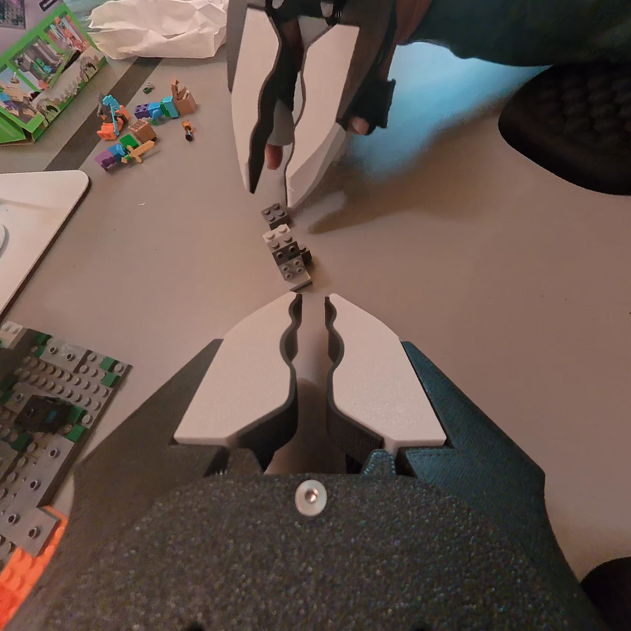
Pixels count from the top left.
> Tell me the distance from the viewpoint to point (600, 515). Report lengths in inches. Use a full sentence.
In camera coordinates, point (600, 515) has a depth of 4.3 inches.
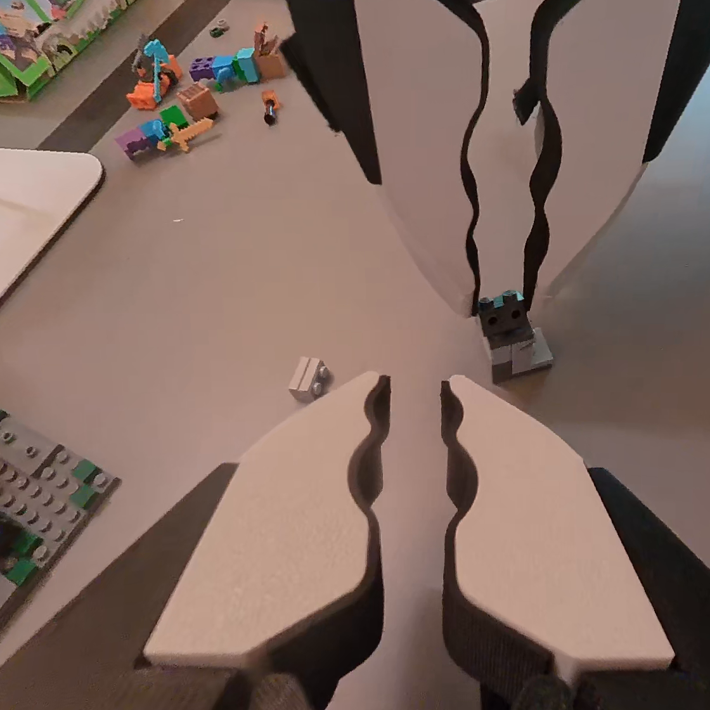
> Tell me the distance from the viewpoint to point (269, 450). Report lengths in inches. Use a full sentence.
In camera coordinates, point (269, 450) has a depth of 3.9 inches.
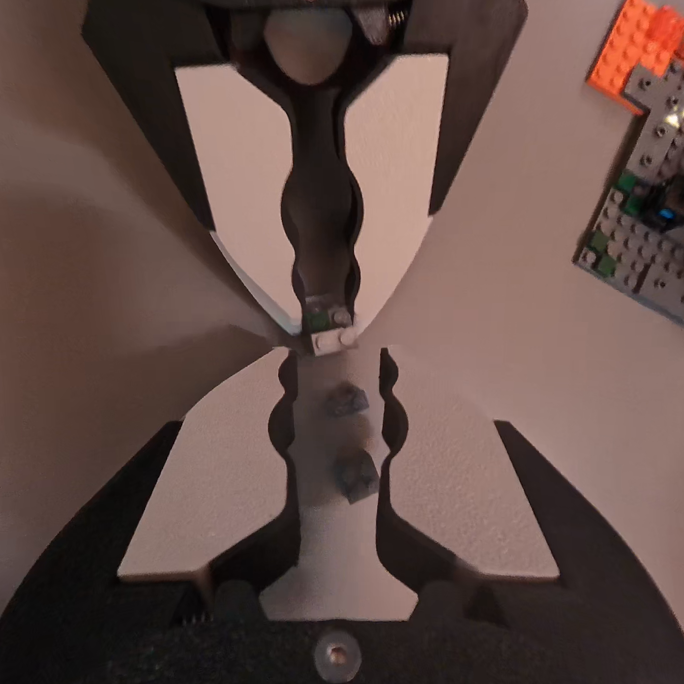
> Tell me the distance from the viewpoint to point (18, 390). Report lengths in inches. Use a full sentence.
In camera coordinates, point (18, 390) has a depth of 6.0 inches.
